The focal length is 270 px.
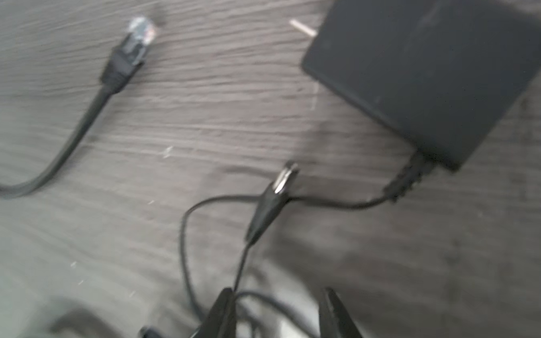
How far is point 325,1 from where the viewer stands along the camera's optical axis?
9.7 centimetres

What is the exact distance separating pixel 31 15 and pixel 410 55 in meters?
0.270

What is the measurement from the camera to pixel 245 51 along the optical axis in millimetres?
115

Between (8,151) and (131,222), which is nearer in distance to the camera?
(131,222)

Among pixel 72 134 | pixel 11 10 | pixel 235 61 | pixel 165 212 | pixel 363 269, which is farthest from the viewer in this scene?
pixel 11 10

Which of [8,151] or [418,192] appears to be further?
[8,151]

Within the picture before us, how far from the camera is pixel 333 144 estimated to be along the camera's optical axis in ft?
0.326

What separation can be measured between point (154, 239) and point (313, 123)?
0.104m

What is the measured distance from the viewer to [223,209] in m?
0.126

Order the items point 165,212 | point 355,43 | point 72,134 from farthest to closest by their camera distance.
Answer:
point 72,134 > point 165,212 > point 355,43

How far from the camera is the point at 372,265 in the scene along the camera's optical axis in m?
0.096

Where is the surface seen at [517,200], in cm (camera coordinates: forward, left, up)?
(7.5, -7.0, -0.8)

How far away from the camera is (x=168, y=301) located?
0.479 ft

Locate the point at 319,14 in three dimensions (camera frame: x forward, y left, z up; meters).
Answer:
(0.099, -0.019, 0.056)

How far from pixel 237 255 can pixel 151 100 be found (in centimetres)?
8.9

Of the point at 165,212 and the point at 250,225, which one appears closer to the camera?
the point at 250,225

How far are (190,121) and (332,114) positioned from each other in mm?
71

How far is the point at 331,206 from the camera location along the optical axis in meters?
0.102

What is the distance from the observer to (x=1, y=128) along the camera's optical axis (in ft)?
0.765

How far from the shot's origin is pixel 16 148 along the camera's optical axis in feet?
0.727

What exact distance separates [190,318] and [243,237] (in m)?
0.052

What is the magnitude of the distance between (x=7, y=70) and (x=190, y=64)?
0.665 ft

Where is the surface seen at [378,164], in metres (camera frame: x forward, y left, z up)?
(0.092, -0.037, 0.002)
